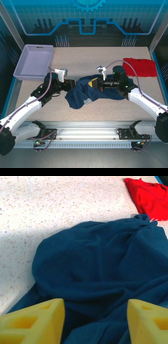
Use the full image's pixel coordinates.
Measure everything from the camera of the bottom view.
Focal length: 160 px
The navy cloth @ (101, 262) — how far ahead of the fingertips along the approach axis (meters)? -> 0.194 m
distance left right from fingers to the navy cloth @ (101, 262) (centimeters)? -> Right 1.1 cm
